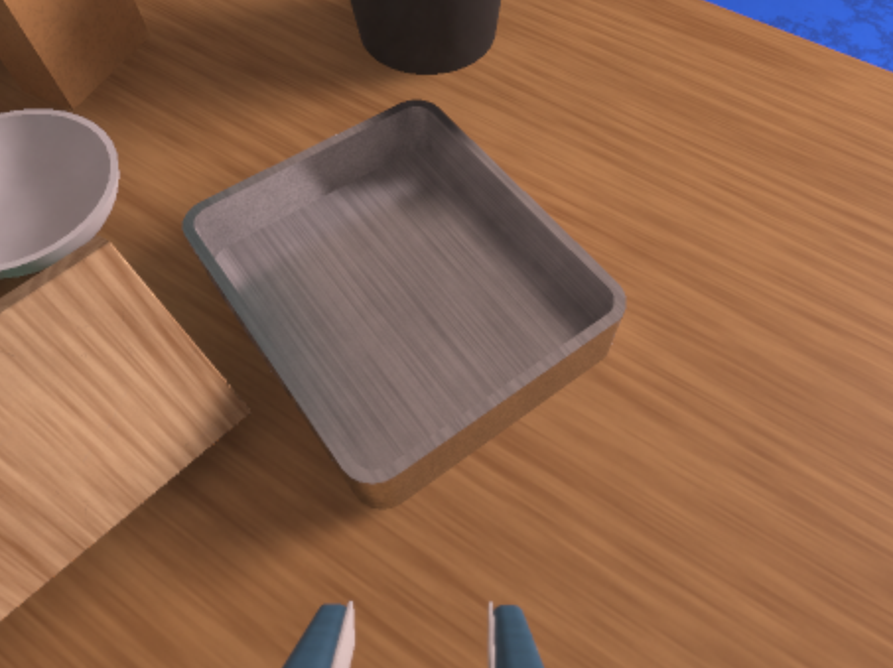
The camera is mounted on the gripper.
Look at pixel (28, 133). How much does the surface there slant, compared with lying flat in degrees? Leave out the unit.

62

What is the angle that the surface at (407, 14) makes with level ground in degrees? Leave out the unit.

86

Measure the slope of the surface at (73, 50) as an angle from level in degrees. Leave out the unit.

90

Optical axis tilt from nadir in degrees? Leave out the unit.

29

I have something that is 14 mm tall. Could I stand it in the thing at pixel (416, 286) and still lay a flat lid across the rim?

Yes.

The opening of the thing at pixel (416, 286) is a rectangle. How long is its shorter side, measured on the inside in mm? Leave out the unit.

111

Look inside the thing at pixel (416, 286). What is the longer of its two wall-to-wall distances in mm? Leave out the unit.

130

